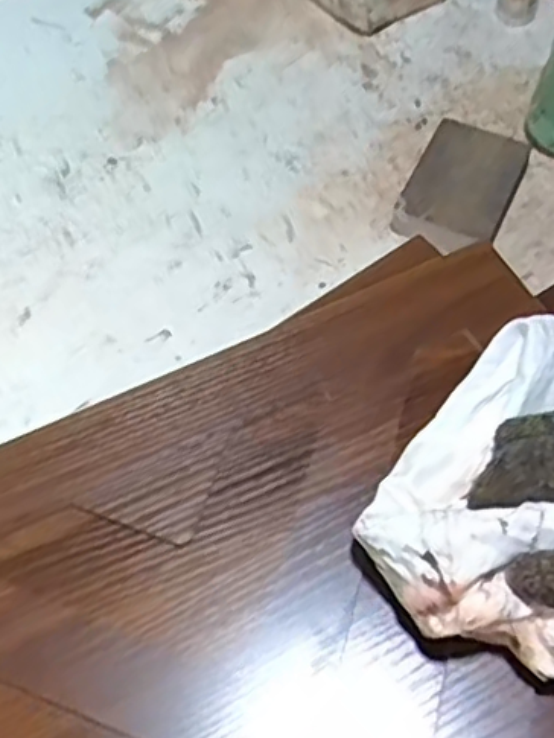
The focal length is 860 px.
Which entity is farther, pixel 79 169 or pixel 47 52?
pixel 47 52

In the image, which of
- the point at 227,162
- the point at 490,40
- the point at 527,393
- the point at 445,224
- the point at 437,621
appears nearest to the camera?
the point at 437,621

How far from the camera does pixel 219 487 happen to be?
0.41 metres

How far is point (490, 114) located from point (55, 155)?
0.34m

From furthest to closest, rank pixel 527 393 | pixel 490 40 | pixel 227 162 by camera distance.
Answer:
pixel 490 40, pixel 227 162, pixel 527 393

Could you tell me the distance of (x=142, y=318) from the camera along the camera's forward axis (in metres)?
0.57

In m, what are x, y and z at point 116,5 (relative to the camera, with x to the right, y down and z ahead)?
(-0.144, -0.325, 0.755)

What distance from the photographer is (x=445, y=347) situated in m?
0.45

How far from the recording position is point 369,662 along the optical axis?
365mm

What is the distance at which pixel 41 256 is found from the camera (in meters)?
0.60

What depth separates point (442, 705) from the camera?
35.5cm

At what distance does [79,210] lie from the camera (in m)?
0.63

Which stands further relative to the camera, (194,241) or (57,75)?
(57,75)

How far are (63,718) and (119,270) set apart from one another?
0.32 metres

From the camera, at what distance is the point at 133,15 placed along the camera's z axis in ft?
2.44

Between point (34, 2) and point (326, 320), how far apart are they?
49.4 centimetres

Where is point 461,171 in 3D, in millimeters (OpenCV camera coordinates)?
(128, -137, 590)

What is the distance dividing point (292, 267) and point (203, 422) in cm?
20.5

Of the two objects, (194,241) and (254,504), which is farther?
(194,241)

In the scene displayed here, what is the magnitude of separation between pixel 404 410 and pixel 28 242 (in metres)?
0.32

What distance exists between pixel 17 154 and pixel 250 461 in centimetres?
37.0

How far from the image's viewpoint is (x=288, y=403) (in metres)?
0.43

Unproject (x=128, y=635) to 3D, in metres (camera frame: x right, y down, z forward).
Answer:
(-0.063, 0.113, 0.376)
